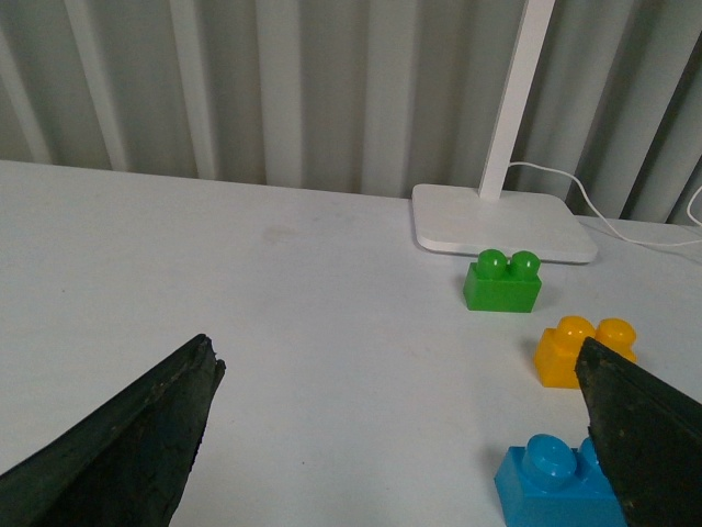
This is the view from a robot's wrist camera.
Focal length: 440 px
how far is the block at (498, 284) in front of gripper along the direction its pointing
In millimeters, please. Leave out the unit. 289
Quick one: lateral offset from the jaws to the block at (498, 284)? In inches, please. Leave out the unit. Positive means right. 5.4
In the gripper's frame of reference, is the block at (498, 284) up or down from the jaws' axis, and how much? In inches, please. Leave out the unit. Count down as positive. 6.4
